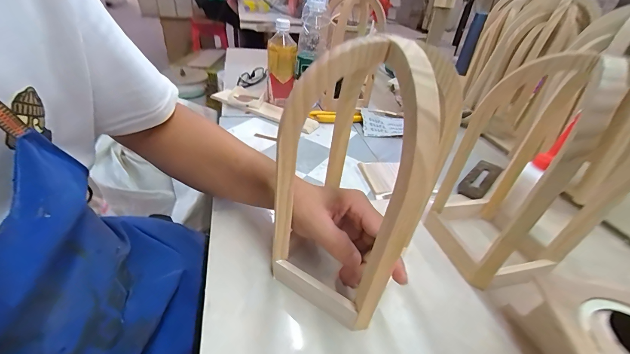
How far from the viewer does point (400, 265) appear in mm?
254

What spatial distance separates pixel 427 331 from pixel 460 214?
201 millimetres

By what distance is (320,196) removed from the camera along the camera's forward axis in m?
0.29

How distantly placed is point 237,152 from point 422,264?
27.2cm

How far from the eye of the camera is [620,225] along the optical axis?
1.506ft

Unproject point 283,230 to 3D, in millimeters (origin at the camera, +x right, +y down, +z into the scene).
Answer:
(-31, 53, 275)

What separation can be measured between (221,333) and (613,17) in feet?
2.20

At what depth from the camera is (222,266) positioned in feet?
1.05

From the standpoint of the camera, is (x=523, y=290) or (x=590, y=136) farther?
(x=523, y=290)

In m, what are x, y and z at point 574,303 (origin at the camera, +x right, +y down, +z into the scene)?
(0.229, 0.112, 0.249)

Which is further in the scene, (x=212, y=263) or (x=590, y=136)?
(x=212, y=263)

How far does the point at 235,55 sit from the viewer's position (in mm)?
1149

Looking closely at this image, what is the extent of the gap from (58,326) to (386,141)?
0.57m

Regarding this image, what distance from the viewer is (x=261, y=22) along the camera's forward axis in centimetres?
171.7

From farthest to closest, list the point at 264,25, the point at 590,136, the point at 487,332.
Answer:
the point at 264,25
the point at 487,332
the point at 590,136

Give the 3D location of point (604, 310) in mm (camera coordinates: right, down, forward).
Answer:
(262, 121, 254)

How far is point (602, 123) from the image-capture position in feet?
0.70

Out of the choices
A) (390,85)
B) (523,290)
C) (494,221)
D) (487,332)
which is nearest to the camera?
(487,332)

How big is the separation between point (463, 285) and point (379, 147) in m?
0.32

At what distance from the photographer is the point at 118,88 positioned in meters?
0.29

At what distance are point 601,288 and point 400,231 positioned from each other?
8.96 inches

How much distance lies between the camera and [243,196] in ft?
1.16

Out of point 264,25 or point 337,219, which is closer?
point 337,219
